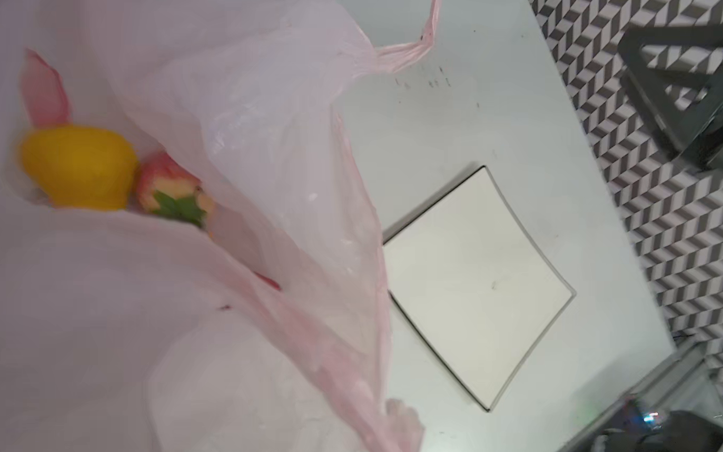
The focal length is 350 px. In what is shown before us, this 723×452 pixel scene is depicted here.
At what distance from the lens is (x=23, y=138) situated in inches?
12.79

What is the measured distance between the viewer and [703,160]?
0.623ft

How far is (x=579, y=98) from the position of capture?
673 mm

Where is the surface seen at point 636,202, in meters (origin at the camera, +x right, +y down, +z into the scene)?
(0.531, -0.050, 0.600)

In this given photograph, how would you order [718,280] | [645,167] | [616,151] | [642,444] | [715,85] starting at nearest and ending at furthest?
[715,85]
[642,444]
[718,280]
[645,167]
[616,151]

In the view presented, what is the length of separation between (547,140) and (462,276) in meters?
0.318

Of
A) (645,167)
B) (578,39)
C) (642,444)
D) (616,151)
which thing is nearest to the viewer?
(642,444)

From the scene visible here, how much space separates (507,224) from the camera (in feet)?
1.620

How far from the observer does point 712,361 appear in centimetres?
50.0

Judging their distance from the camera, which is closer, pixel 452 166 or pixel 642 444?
pixel 642 444

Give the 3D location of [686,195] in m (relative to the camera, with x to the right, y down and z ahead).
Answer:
(0.567, -0.059, 0.526)

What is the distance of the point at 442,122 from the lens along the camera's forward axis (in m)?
0.533

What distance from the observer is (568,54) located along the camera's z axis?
27.06 inches

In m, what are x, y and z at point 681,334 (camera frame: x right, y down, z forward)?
(0.611, 0.186, 0.544)

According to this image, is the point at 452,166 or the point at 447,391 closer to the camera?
the point at 447,391

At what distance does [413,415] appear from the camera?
349 millimetres

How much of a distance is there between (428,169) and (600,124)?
416 millimetres

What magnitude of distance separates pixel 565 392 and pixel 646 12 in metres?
0.605

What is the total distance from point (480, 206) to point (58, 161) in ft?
1.374

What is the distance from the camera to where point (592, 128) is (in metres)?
0.657

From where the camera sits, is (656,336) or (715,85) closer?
(715,85)

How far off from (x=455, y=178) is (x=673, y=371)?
19.15 inches

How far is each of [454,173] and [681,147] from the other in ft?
1.050
